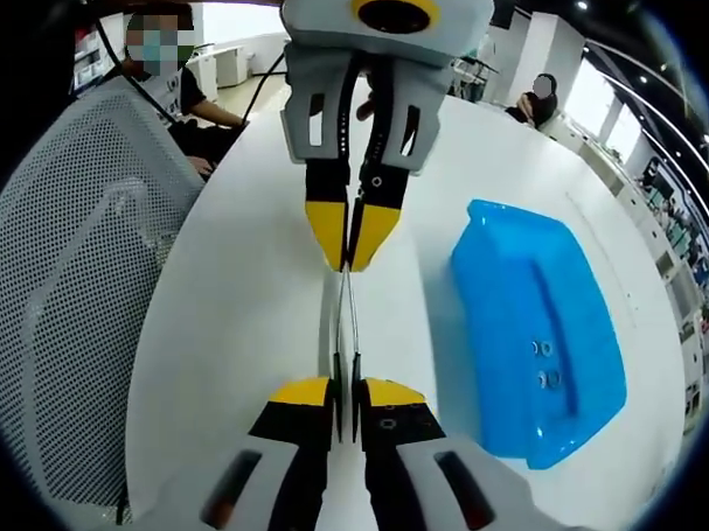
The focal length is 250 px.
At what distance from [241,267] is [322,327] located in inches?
2.82

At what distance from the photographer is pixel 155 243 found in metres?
0.177

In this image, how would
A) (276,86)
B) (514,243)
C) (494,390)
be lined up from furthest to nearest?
(276,86) > (514,243) > (494,390)

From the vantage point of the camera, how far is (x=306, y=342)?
5.36 inches

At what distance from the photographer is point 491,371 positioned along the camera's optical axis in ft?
0.386

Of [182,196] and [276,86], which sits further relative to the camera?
[276,86]

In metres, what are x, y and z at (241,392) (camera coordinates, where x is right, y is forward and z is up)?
(-0.062, 0.112, -0.070)

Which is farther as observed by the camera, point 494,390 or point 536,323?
point 536,323

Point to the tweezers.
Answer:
[339,385]

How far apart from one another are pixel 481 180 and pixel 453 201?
3.36 inches

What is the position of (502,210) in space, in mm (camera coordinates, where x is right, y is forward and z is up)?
(107, 152, 40)

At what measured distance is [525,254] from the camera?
0.190 m

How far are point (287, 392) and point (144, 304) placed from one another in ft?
0.596

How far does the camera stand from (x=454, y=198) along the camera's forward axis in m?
0.238

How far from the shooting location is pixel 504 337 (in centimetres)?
11.1

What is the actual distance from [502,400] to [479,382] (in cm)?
2.7

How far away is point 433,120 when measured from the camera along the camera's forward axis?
0.105 m

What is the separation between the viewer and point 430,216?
8.44 inches
